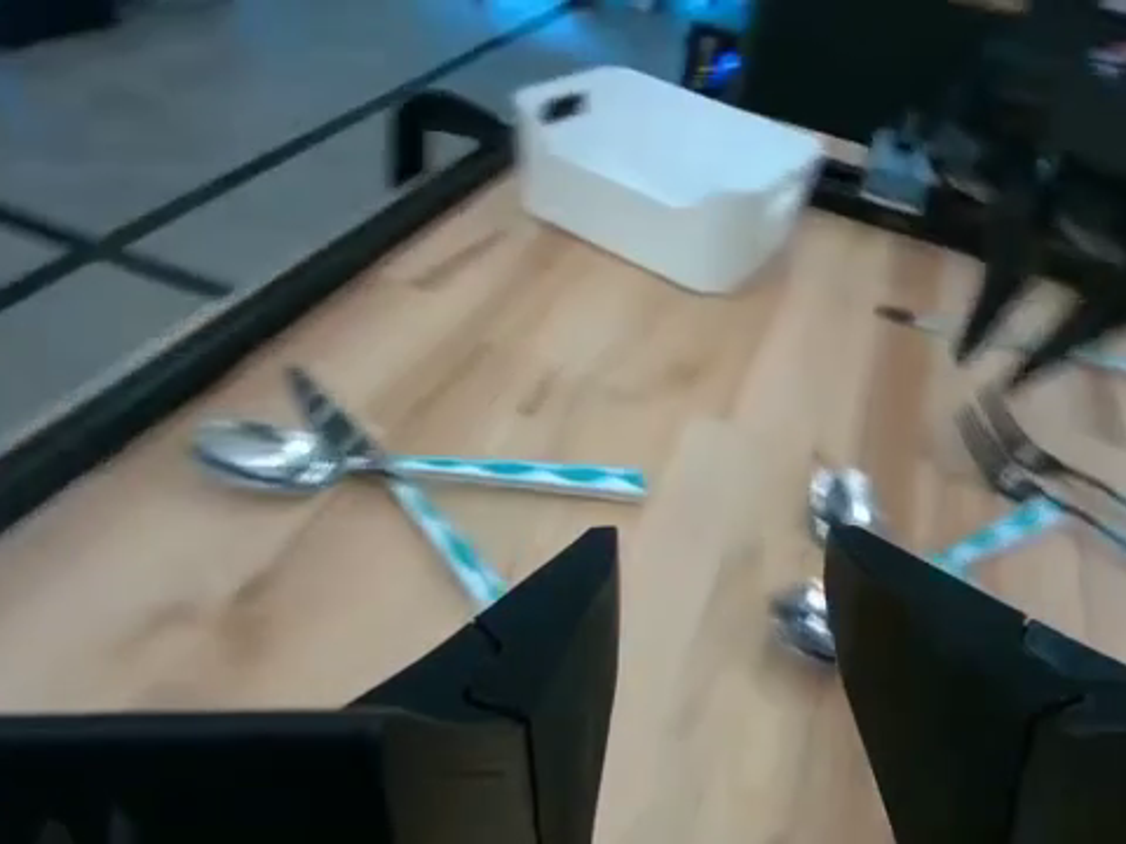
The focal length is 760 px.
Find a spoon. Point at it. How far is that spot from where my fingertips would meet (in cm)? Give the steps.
Where the fingertips would meet: at (725, 562), depth ≈ 11.0 cm
Spoon: at (275, 458), depth ≈ 33.3 cm
Forward = object depth − fingertip depth = 33.3 − 11.0 = 22.3 cm
Right of the fingertips ≈ -17.7 cm
Down from the fingertips ≈ -0.6 cm
Distance = √(forward² + right² + down²) = √(22.3² + (-17.7)² + (-0.6)²) = 28.5 cm
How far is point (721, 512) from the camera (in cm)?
37.7
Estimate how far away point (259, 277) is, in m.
0.430
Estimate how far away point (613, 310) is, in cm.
49.1
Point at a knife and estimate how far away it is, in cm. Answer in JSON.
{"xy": [331, 423], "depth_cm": 37.2}
